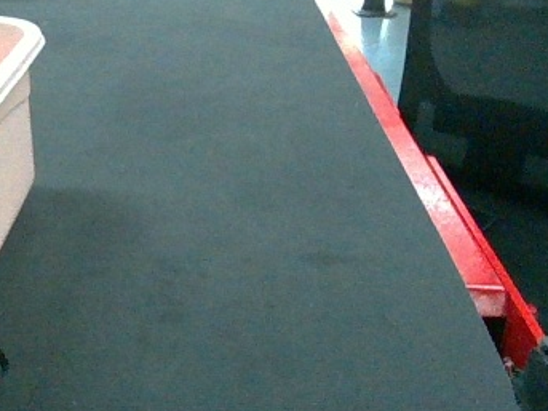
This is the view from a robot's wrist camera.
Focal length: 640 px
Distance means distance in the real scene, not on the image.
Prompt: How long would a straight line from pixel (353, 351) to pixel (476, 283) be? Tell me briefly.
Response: 132 millimeters or so.

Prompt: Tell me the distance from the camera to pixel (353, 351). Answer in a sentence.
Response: Its depth is about 424 millimeters.

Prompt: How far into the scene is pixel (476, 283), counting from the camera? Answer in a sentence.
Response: I'd say 503 millimeters.

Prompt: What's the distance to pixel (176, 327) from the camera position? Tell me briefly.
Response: Depth: 429 millimeters.

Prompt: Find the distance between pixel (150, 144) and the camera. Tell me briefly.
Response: Somewhere near 678 millimeters.

